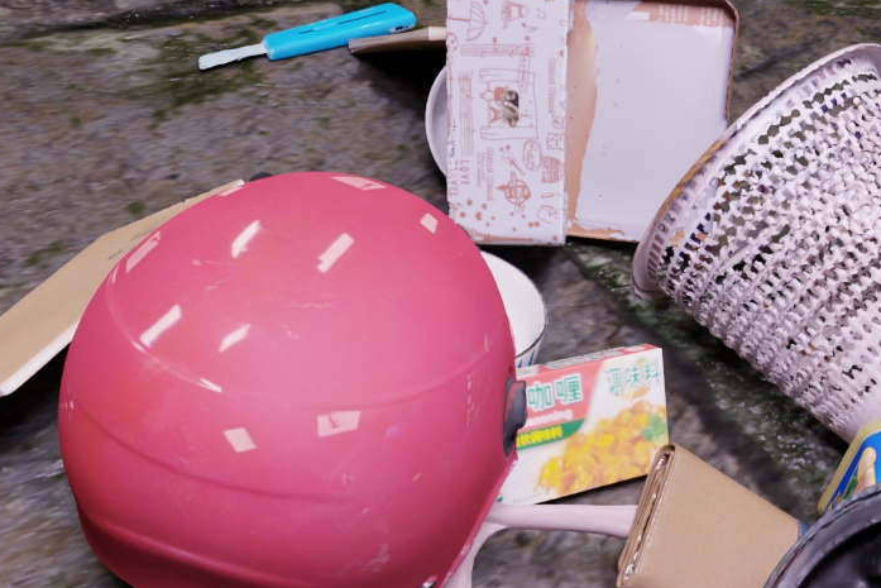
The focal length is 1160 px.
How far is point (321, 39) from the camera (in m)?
0.981
